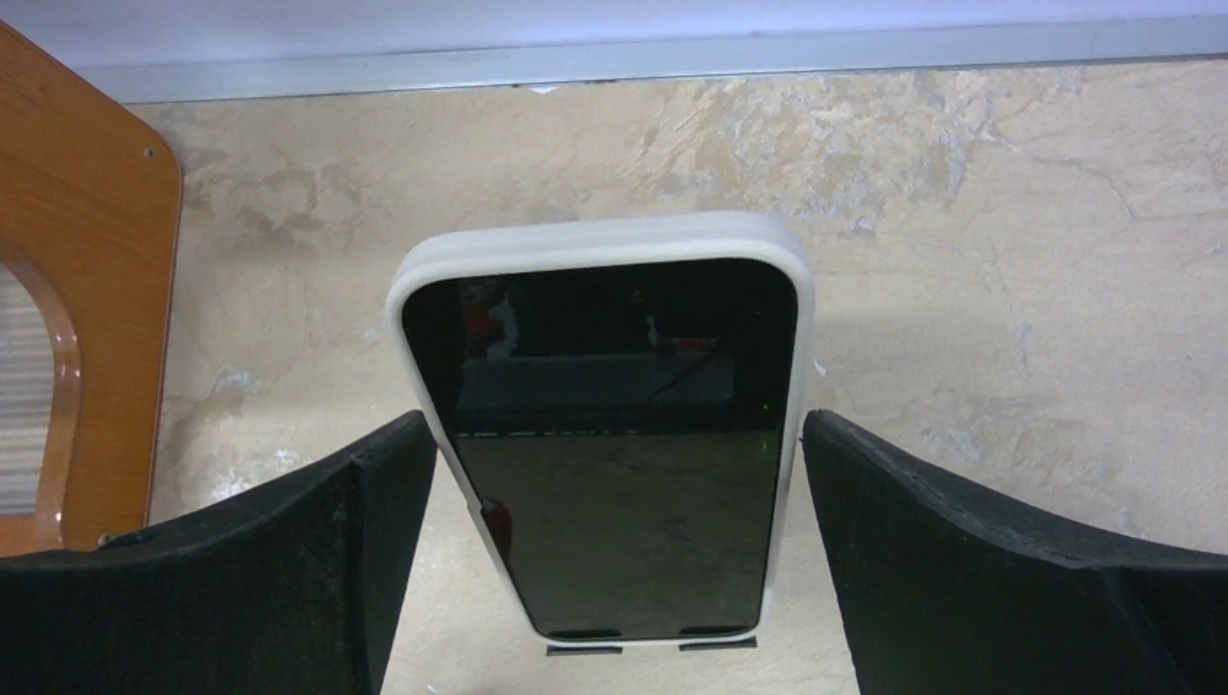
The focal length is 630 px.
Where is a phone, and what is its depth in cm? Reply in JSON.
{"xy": [603, 336], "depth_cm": 11.1}
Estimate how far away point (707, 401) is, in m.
0.122
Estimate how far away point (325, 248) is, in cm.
29.0
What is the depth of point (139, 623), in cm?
5.9
